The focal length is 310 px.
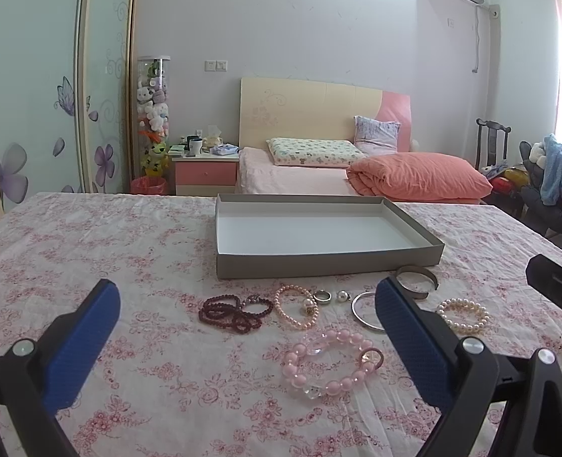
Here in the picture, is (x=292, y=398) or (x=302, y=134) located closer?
(x=292, y=398)

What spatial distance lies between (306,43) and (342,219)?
2141 mm

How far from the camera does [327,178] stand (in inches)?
72.10

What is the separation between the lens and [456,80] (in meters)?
2.468

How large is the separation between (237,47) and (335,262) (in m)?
2.239

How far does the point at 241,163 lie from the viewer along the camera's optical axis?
6.815ft

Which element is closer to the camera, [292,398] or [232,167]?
[292,398]

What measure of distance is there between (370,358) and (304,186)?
1.463 meters

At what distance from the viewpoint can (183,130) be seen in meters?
2.266

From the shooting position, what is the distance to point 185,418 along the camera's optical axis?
0.193 meters

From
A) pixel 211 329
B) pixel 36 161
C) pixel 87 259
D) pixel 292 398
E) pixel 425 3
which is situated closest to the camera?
pixel 292 398

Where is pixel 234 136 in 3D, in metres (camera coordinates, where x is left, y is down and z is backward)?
(0.365, -0.733, -2.365)

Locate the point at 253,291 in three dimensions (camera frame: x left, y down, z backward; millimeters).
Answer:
(31, 73, -351)

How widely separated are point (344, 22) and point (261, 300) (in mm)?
2548

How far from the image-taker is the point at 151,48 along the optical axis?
1.935 m

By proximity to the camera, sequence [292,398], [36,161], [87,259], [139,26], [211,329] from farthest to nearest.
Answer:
[139,26] > [36,161] > [87,259] > [211,329] > [292,398]

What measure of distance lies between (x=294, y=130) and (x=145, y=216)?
2.023 m

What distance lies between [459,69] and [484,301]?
3076mm

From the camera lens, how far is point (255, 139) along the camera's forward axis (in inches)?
91.44

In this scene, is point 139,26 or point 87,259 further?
point 139,26

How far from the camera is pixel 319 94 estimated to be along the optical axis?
2272mm

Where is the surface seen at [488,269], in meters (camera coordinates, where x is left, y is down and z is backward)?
(-0.340, 0.075, -0.419)

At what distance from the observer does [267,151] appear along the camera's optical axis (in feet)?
7.520
